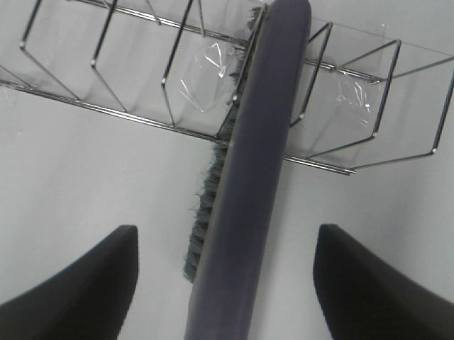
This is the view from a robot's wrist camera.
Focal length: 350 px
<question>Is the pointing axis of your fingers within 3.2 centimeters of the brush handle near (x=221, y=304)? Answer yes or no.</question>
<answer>no</answer>
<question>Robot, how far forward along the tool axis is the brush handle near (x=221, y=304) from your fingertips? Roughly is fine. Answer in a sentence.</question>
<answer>The axial distance from the jaws to the brush handle near (x=221, y=304) is 3 centimeters.</answer>
